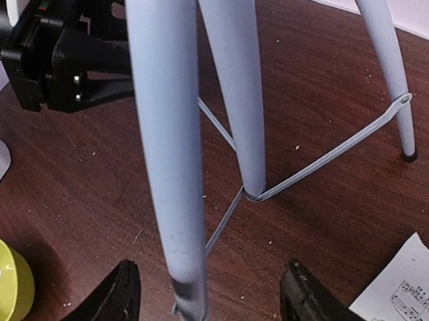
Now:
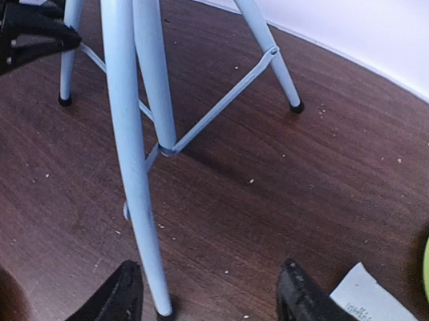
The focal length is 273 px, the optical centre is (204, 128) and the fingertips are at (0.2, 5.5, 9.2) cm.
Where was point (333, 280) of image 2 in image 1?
[381, 260]
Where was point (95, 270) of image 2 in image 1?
[135, 242]
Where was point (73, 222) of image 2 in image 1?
[116, 196]
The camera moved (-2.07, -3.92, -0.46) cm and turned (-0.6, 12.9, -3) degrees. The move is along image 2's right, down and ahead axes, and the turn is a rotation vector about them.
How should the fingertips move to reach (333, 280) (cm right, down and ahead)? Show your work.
Match in image 1: (381, 260)
Lens distortion: too large to triangulate
Depth ≈ 24.2 cm
Right of the camera ≈ 14.0 cm
Down from the camera ≈ 16.6 cm
From the fingertips = (right, down, depth) - fingertips = (14.0, 16.6, 24.2) - (0.2, 5.5, 9.2) = (13.8, 11.1, 15.0) cm
Between the fingers? no
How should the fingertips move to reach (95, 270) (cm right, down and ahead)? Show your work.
Match in image 1: (135, 242)
Lens distortion: too large to triangulate
Depth ≈ 24.5 cm
Right of the camera ≈ -11.5 cm
Down from the camera ≈ 15.0 cm
From the fingertips = (right, down, depth) - fingertips = (-11.5, 15.0, 24.5) - (0.2, 5.5, 9.2) = (-11.7, 9.5, 15.3) cm
Between the fingers? no
